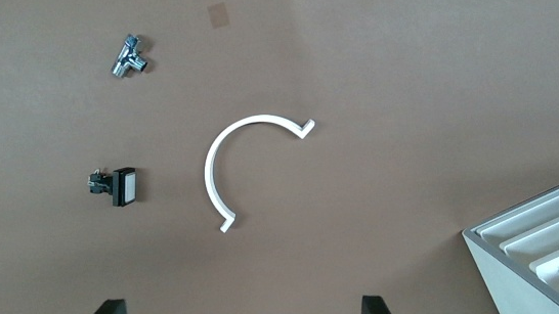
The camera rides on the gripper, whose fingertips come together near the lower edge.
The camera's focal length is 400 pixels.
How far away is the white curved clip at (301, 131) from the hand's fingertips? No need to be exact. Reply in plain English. Measured from the fingertips, the white curved clip at (301, 131) is 0.39 m away.
